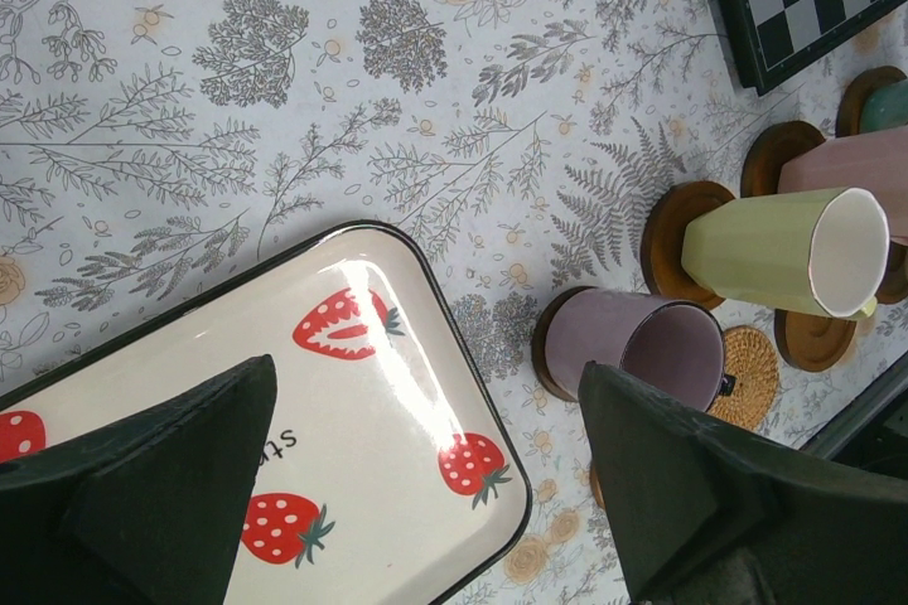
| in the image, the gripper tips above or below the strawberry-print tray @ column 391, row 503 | above |
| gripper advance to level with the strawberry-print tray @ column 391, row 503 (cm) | 5 |
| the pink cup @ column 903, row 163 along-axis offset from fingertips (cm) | 24 |
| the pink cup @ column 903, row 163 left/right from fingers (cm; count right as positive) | 33 |
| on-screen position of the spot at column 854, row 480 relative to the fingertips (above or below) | below |
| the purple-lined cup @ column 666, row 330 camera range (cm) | 37 |
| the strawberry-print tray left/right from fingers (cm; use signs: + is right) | -3 |
